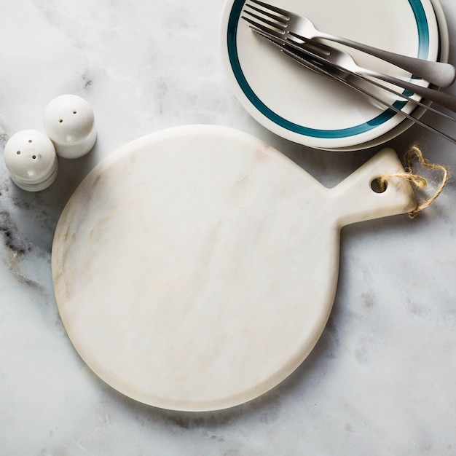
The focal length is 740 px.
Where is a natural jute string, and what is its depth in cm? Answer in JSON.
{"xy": [418, 178], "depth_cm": 68.6}
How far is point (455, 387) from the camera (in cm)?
69.8
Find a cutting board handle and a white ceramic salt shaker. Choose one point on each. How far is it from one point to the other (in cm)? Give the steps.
Cutting board handle: at (367, 197), depth ≈ 67.5 cm
White ceramic salt shaker: at (70, 125), depth ≈ 61.7 cm
Difference in the image plane ≈ 26.4 cm
Depth difference = 67.5 − 61.7 = 5.8 cm
Distance = √(difference in the image plane² + depth difference²) = √(26.4² + 5.8²) = 27.0 cm
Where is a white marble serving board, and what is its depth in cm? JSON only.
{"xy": [206, 262], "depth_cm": 67.5}
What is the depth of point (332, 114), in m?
0.667
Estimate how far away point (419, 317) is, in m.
0.699
